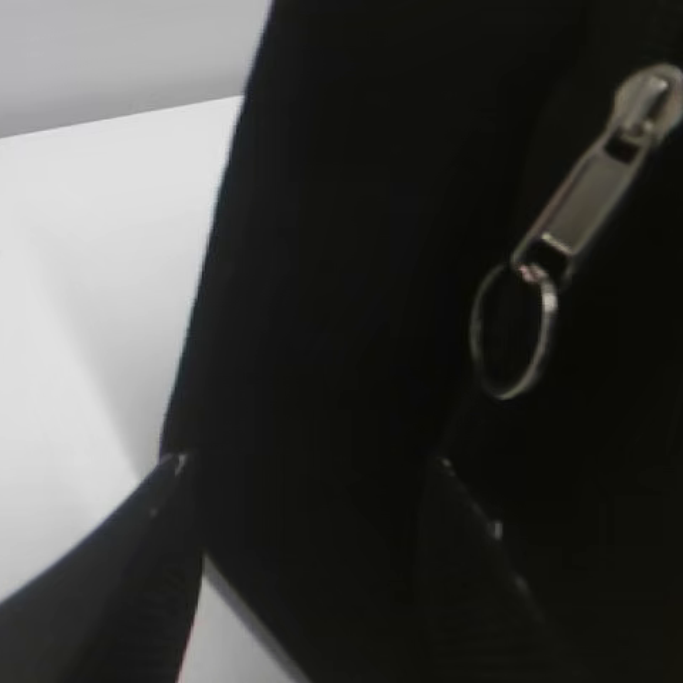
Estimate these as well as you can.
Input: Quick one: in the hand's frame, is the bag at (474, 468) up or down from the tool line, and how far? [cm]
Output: 1.2 centimetres up
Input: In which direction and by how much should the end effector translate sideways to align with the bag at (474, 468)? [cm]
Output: 2.6 centimetres to the right
